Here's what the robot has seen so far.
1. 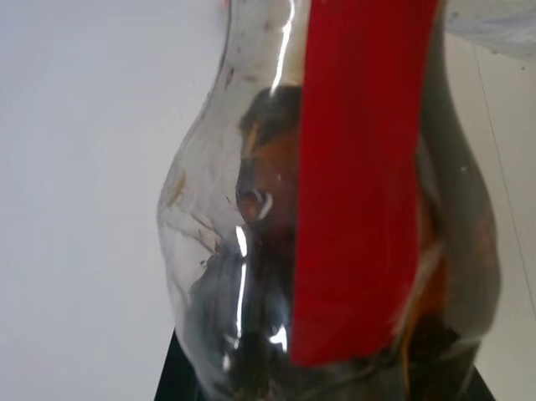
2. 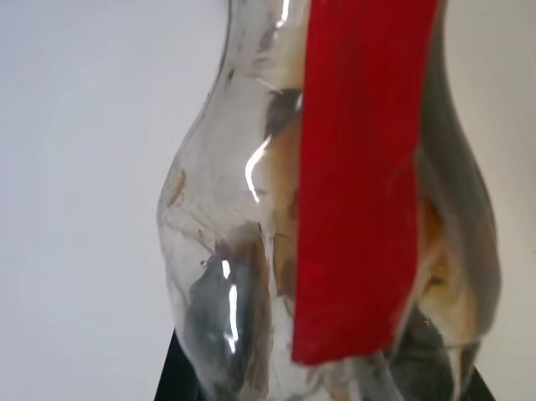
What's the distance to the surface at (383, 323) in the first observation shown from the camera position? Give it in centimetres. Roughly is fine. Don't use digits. seven centimetres
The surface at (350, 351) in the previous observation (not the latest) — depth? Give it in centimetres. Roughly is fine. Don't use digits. six centimetres
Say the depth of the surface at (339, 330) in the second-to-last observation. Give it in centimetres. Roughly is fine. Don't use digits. six centimetres
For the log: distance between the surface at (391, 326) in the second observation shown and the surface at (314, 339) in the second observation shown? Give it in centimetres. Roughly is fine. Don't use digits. two centimetres
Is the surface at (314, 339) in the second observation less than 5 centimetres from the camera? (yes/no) no
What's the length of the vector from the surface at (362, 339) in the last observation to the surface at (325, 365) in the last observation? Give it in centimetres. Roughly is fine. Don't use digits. three centimetres
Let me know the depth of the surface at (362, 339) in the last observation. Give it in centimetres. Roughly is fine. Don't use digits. nine centimetres
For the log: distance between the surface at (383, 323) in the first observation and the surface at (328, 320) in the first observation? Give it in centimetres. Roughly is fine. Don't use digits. one centimetre
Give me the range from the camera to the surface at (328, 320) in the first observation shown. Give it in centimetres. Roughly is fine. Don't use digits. seven centimetres
